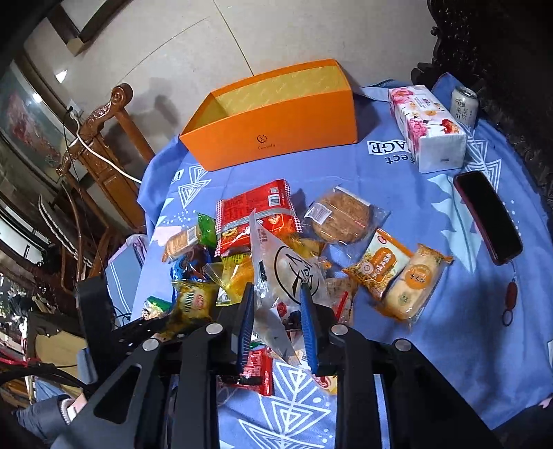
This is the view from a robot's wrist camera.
<question>Let me know the depth of point (265, 415).</question>
<answer>7.6 inches</answer>
<question>Point (239, 233) or point (142, 263): which one is farther away from the camera?</question>
<answer>point (142, 263)</answer>
<question>I'd like to know which is nearer the camera: point (130, 173) or point (210, 83).</question>
<answer>point (210, 83)</answer>
<question>What is the distance between the camera and point (418, 236)?</question>
<answer>9.4 inches</answer>
<question>What's the distance from my viewpoint to point (320, 152)?</question>
<answer>14.7 inches</answer>
<question>how far is point (142, 263) from point (418, 236) in real life</question>
<answer>31.7 inches</answer>
